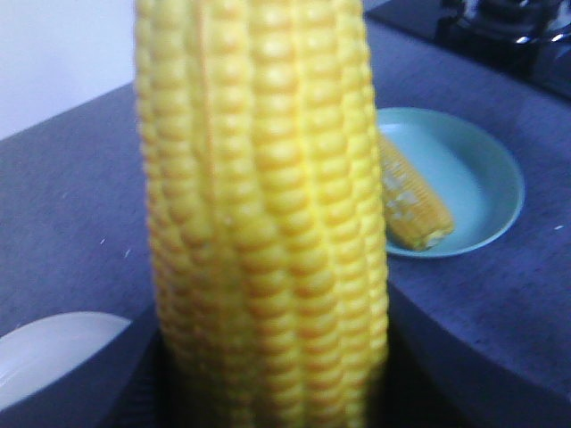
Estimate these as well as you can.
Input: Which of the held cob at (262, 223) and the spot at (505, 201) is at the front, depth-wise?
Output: the held cob at (262, 223)
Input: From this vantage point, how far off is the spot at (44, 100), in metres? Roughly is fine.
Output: 0.58 m
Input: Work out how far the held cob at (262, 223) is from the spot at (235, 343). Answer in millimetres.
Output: 25 mm
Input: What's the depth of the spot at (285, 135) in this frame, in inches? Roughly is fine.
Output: 3 in
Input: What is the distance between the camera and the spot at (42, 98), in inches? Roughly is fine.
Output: 23 in
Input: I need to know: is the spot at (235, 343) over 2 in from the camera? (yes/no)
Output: yes
